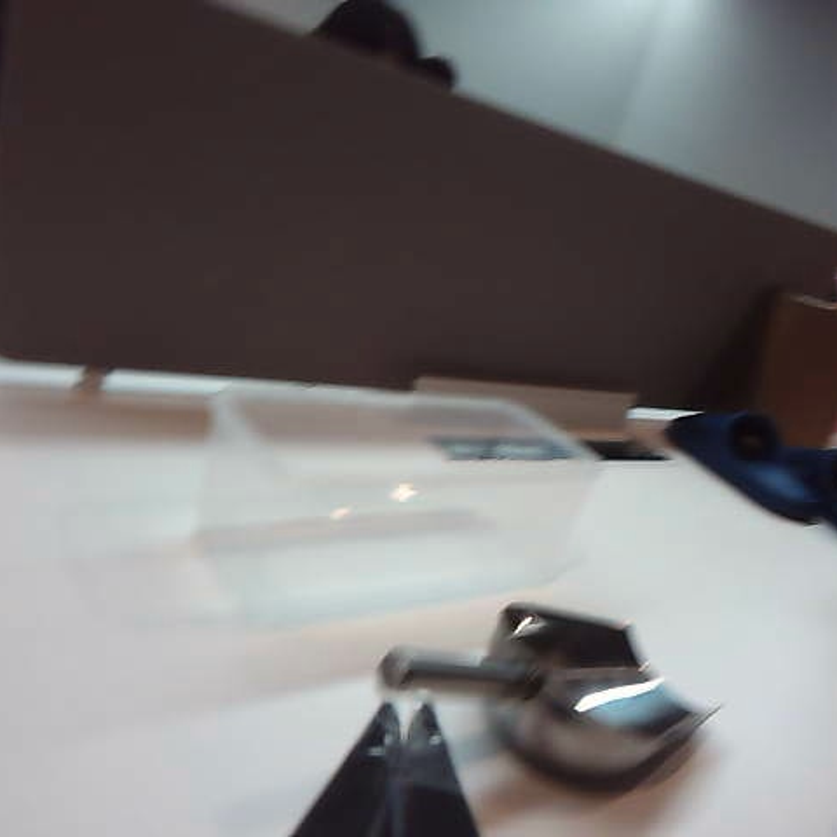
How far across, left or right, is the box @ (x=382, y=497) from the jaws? left by 5.2 cm
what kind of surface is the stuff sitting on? It's on a white, flat tabletop-like surface.
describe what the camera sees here A shiny metal scoop with a short handle lies just past the tips of a dark gripper, with a clear plastic container behind it. A dark blue object pokes in from the right, and a dark brown panel fills much of the background. The picture is tilted and fairly blurry.
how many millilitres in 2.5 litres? 2.5 litres is 2500 millilitres.
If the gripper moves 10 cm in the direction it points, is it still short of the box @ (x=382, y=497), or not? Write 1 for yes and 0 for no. 1
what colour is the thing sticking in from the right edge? Dark blue
